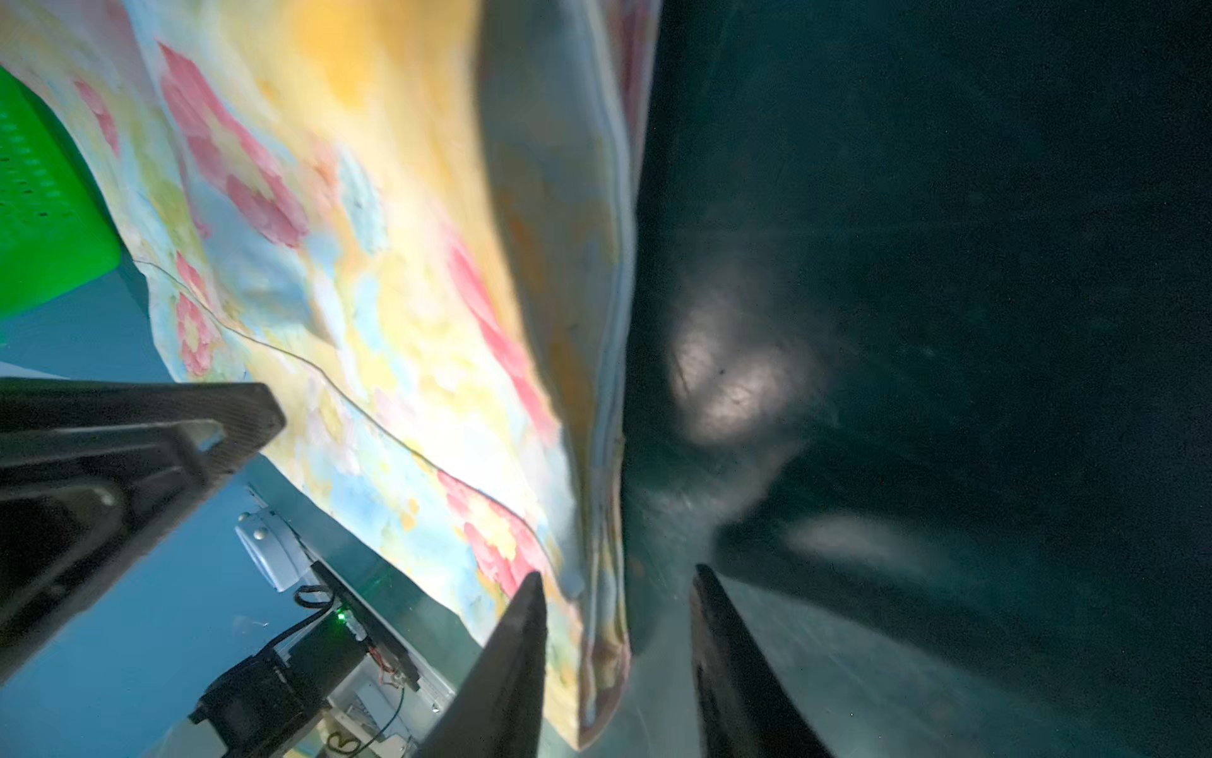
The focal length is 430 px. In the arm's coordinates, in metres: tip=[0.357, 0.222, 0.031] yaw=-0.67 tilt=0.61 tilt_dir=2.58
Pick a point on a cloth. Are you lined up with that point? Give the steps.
Cloth: at (363, 172)
Going straight down, the gripper lands at: (643, 536)
Offset right in the picture ≈ -0.049 m
Offset up in the picture ≈ 0.079 m
Picture right, in the arm's axes = (cos(yaw), sin(yaw)) = (cos(-0.67), sin(-0.67)) = (0.784, -0.621)
Picture up, in the arm's axes = (-sin(yaw), cos(yaw)) = (0.621, 0.784)
Move = offset right × picture right + offset up × picture up = -0.049 × (0.784, -0.621) + 0.079 × (0.621, 0.784) = (0.011, 0.092) m
Goal = tip + move = (0.357, 0.222) + (0.011, 0.092) = (0.368, 0.314) m
Length of the move = √(0.011² + 0.092²) = 0.093 m
Lined up (within 0.02 m)? 0.093 ≥ 0.02, so no
